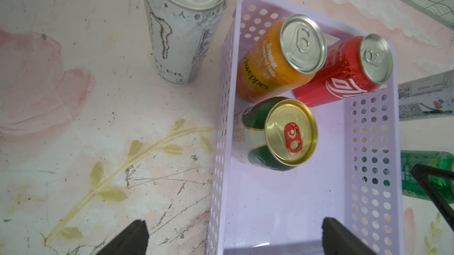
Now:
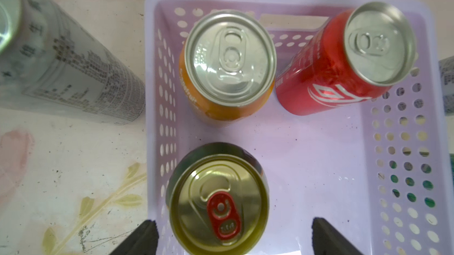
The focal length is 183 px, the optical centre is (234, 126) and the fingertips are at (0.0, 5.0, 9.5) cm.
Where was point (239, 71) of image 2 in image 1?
[306, 53]
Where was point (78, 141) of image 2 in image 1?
[135, 91]
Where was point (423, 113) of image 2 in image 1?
[386, 114]
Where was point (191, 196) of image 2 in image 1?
[275, 122]
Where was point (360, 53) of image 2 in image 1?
[366, 61]
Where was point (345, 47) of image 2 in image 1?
[360, 55]
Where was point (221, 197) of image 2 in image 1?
[293, 126]
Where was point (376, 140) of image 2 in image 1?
[353, 133]
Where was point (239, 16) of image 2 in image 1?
[308, 21]
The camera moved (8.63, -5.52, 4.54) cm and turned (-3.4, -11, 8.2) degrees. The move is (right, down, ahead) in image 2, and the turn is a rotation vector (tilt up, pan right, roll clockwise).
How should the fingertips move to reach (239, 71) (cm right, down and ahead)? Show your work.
In image 1: (306, 53)
Lens distortion: small
Without the rotation = (306, 53) rotated by (3.4, 11, -8.2) degrees = (339, 19)
Shift in x = 339 − 239 = 100 px
Pixels from centre = 339 − 234 = 105 px
Depth = (focal length × move right − pixels from centre × move ahead) / shift = (183 × 8.63 − 105 × 4.54) / 100 = (1579.29 − 476.7) / 100 = 1102.59 / 100 = 11.0 cm
Right of the camera ≈ 0.3 cm
Down from the camera ≈ -3.1 cm
From the fingertips = (right, down, depth) − fingertips = (0.3, -3.1, 11.0) − (0.0, 5.0, 9.5) = (0.3, -8.1, 1.5) cm
Would the fingertips close on that exact spot? no
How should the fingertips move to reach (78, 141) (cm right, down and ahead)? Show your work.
In image 1: (135, 91)
Lens distortion: small
Without the rotation = (135, 91) rotated by (3.4, 11, -8.2) degrees = (171, 94)
Shift in x = 171 − 78 = 93 px
Pixels from centre = 171 − 234 = -63 px
Depth = (focal length × move right − pixels from centre × move ahead) / shift = (183 × 8.63 − (-63) × 4.54) / 93 = (1579.29 − (-286.02)) / 93 = 1865.31 / 93 = 20.1 cm
Right of the camera = (x − centre x) × depth / focal length = (78 − 234) × 20.1 / 183 = -17.1 cm
Down from the camera = (y − centre y) × depth / focal length = (141 − 126) × 20.1 / 183 = 1.6 cm
From the fingertips = (right, down, depth) − fingertips = (-17.1, 1.6, 20.1) − (0.0, 5.0, 9.5) = (-17.1, -3.4, 10.6) cm
Would the fingertips close on that exact spot? no
